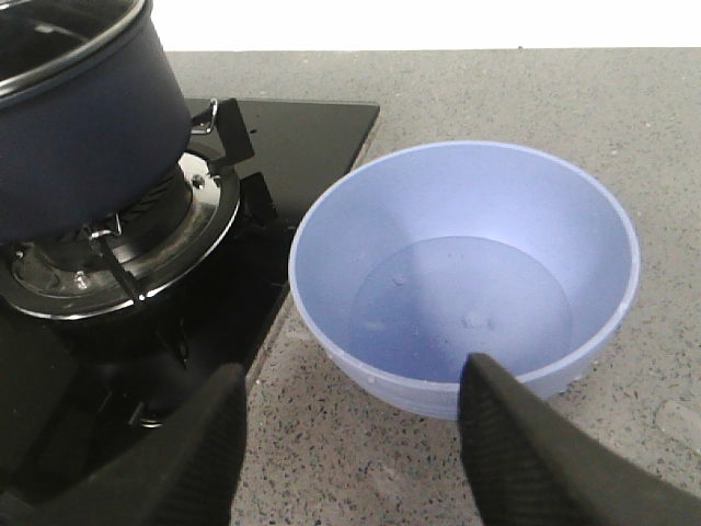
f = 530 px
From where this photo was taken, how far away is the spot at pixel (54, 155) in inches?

10.6

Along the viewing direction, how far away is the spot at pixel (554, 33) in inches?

18.7

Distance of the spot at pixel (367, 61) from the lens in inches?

20.5

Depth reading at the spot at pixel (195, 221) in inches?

14.5

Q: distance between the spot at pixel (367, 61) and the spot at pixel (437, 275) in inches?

11.7

